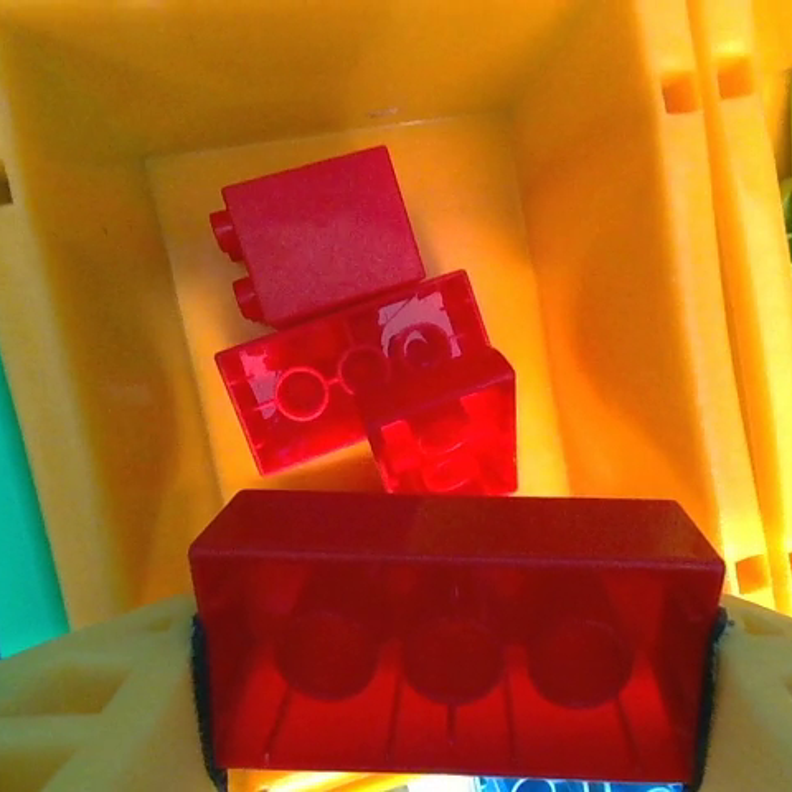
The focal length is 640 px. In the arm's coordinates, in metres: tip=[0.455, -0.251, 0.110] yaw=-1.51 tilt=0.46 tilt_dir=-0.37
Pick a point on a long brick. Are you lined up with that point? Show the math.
Long brick: at (447, 578)
Where the gripper would land: (455, 631)
Error right in the picture ≈ -0.005 m
Error up in the picture ≈ 0.015 m
Picture right, in the arm's axes = (cos(yaw), sin(yaw)) = (cos(-1.51), sin(-1.51)) = (0.061, -0.998)
Picture up, in the arm's axes = (-sin(yaw), cos(yaw)) = (0.998, 0.061)
Move = error right · picture right + error up · picture up = -0.005 · (0.061, -0.998) + 0.015 · (0.998, 0.061) = (0.015, 0.006) m
Goal = tip + move = (0.455, -0.251) + (0.015, 0.006) = (0.470, -0.245) m
Distance to move = √(0.015² + 0.006²) = 0.016 m
Lined up (within 0.02 m)? 0.016 < 0.02, so yes
